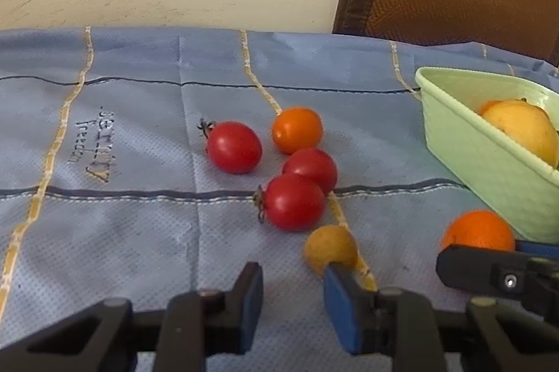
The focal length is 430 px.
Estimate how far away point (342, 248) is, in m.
0.180
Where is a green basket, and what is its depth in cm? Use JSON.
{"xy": [517, 182], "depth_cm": 22.3}
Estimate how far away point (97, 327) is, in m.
0.082
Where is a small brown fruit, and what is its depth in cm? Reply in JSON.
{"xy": [329, 248], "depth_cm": 17.9}
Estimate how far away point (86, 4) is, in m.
0.371
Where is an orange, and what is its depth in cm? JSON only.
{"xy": [477, 231], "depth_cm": 17.9}
